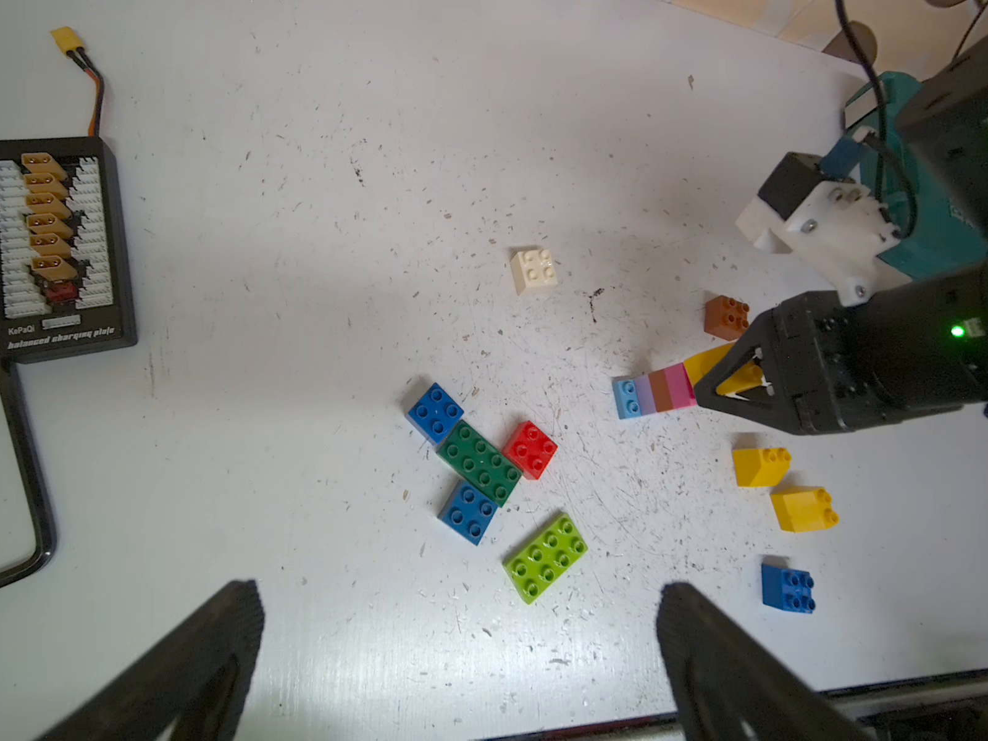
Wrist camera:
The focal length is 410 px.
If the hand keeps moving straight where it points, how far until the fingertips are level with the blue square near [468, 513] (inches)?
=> 6.4 in
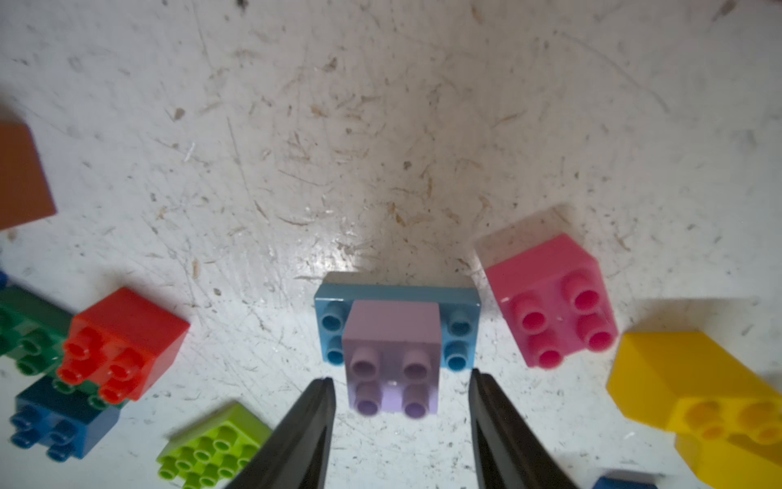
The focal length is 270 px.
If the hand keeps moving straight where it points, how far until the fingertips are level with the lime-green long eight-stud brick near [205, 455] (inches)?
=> 0.7 in
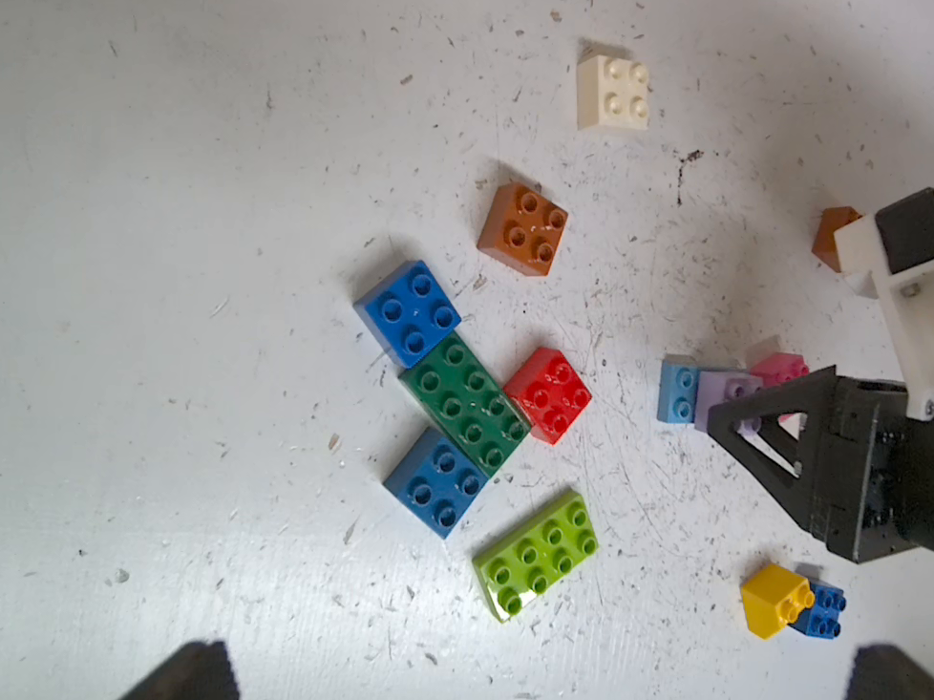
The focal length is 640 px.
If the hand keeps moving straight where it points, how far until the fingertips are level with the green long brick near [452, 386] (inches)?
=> 7.2 in
